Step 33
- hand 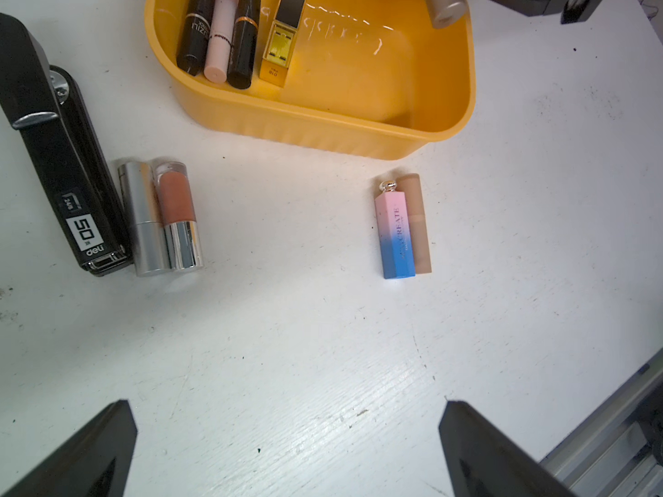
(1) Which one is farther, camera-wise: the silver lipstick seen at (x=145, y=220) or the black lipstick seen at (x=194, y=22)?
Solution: The black lipstick
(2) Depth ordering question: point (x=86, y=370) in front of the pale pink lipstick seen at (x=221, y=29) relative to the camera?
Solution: Yes
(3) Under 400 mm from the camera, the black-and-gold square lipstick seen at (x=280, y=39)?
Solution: Yes
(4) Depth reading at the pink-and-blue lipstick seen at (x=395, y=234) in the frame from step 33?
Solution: 265 mm
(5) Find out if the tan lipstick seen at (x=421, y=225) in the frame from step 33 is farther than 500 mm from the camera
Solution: No
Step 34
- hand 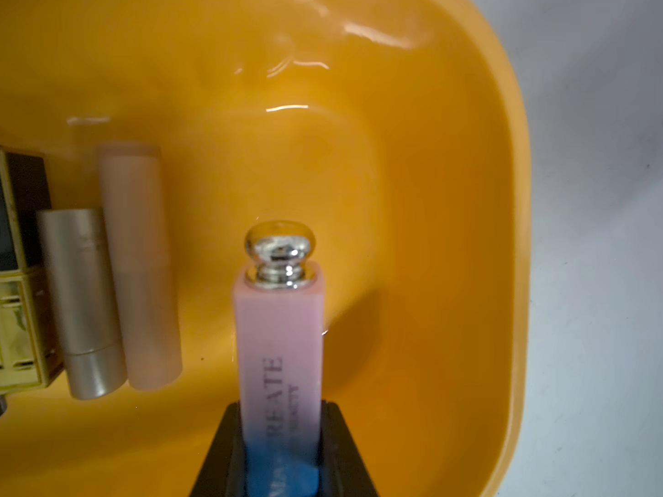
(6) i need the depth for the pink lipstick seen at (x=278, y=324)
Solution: 65 mm
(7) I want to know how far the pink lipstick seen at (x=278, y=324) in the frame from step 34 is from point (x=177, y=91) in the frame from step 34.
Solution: 88 mm
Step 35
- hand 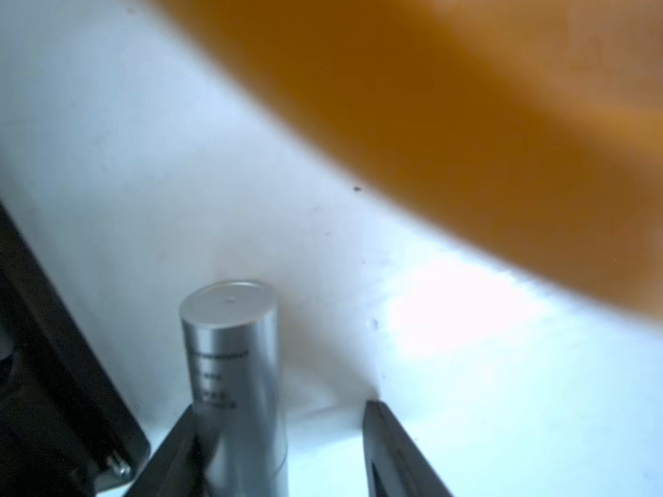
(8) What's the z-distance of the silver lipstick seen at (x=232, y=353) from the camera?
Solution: 62 mm
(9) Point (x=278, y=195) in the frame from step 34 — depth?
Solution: 127 mm
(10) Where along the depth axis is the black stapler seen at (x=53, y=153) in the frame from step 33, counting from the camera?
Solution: 163 mm
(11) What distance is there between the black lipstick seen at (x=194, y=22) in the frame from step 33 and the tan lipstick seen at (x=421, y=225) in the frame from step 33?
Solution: 240 mm
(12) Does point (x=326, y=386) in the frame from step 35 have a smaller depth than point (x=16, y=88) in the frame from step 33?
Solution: Yes
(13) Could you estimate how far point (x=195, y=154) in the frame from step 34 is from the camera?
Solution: 112 mm
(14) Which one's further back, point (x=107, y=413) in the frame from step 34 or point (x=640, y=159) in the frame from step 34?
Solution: Point (x=640, y=159) in the frame from step 34
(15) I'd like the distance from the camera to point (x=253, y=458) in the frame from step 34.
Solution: 73 mm
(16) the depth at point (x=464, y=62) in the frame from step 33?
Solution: 265 mm
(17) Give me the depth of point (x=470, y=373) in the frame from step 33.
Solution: 290 mm
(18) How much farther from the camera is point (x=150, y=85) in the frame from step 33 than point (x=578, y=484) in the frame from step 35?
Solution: 122 mm
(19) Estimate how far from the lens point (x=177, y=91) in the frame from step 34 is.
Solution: 102 mm
